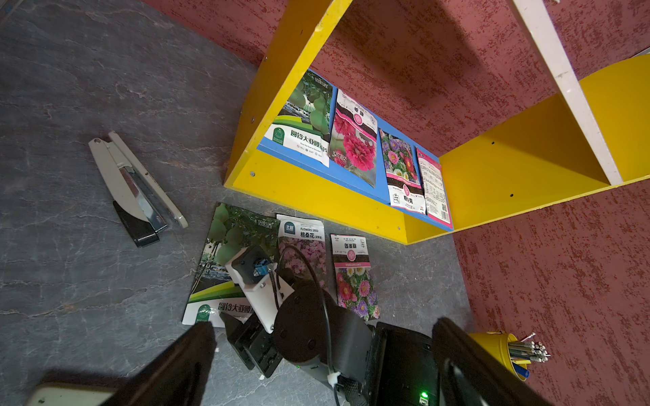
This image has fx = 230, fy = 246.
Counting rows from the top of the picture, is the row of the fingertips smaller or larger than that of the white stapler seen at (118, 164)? larger
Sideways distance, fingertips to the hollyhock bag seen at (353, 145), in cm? 5.6 cm to the right
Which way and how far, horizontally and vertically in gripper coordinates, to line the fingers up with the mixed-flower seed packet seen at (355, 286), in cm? 7.2 cm to the right, 29.2 cm down
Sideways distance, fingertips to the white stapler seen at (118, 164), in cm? 27.0 cm to the left
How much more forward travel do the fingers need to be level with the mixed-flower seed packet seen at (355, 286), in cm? 30.3 cm
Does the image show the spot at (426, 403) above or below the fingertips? below
